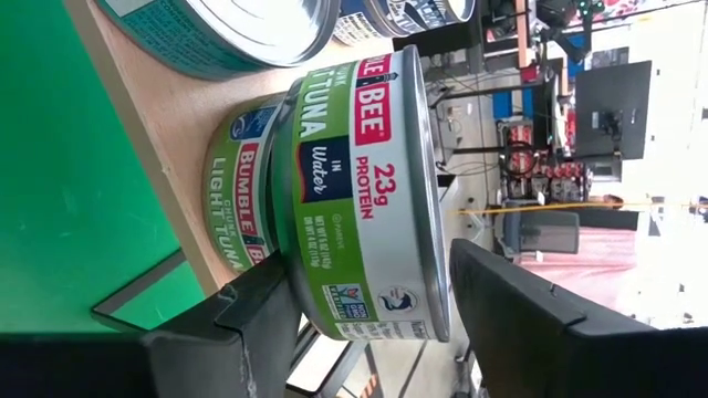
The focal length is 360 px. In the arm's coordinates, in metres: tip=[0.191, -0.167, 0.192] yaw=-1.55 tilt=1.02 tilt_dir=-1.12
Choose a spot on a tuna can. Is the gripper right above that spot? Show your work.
Tuna can: at (355, 189)
Spot straight below the gripper: (97, 225)
Gap right in the image ≈ -0.025 m (measured parallel to the ground, though from here the point appears right of the landing spot)
Gap up in the image ≈ 0.021 m
Image right, in the arm's axes = (cos(yaw), sin(yaw)) = (cos(-1.55), sin(-1.55)) = (0.021, -1.000)
Image up, in the arm's axes = (-sin(yaw), cos(yaw)) = (1.000, 0.021)
Move = gap right · image right + gap up · image up = -0.025 · (0.021, -1.000) + 0.021 · (1.000, 0.021) = (0.020, 0.025) m
New position = tip + move = (0.191, -0.167) + (0.020, 0.025) = (0.211, -0.142) m
Distance to move = √(0.020² + 0.025²) = 0.032 m
Lined up (within 0.02 m)? 0.032 ≥ 0.02, so no
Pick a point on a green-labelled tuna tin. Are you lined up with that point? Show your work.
Green-labelled tuna tin: at (237, 202)
Spot straight below the gripper: (97, 225)
Gap right in the image ≈ -0.023 m (measured parallel to the ground, though from here the point appears right of the landing spot)
Gap up in the image ≈ 0.016 m
Image right, in the arm's axes = (cos(yaw), sin(yaw)) = (cos(-1.55), sin(-1.55)) = (0.021, -1.000)
Image up, in the arm's axes = (-sin(yaw), cos(yaw)) = (1.000, 0.021)
Move = gap right · image right + gap up · image up = -0.023 · (0.021, -1.000) + 0.016 · (1.000, 0.021) = (0.016, 0.023) m
New position = tip + move = (0.191, -0.167) + (0.016, 0.023) = (0.207, -0.144) m
Distance to move = √(0.016² + 0.023²) = 0.028 m
Lined up (within 0.02 m)? 0.028 ≥ 0.02, so no
